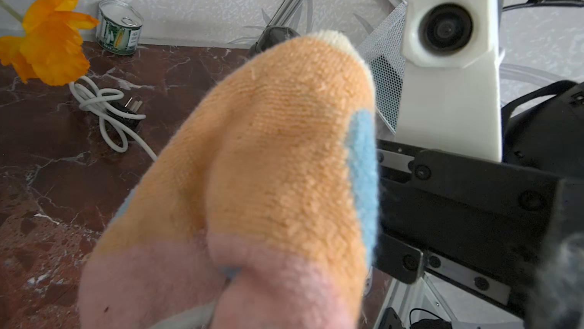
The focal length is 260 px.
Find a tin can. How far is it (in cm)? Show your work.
Position in the image: (118, 27)
Edges: (116, 54), (121, 1)
Apparent size = √((121 − 116)² + (54 − 1)²) = 53 px
Actual size ≈ 9.8 cm
Depth = focal length × actual size / apparent size = 260 × 9.8 / 53 = 48.1 cm
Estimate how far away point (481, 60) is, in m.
0.114
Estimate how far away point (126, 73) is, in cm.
49.8
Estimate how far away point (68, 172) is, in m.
0.354
